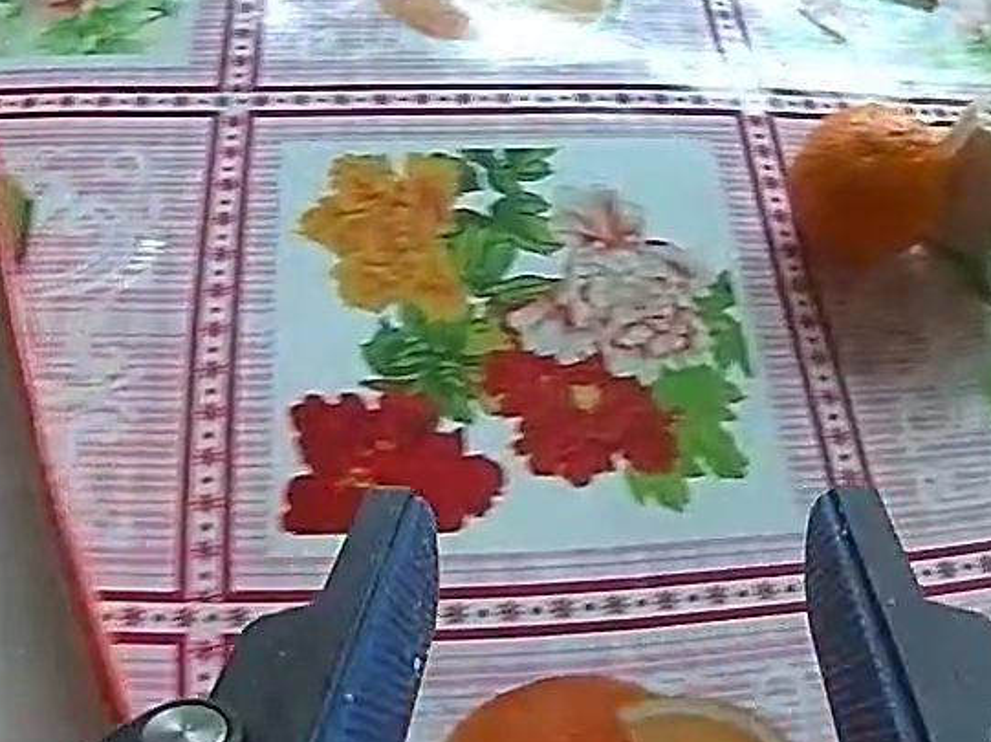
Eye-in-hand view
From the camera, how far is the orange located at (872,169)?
About 239 mm
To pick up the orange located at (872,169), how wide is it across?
About 35 mm
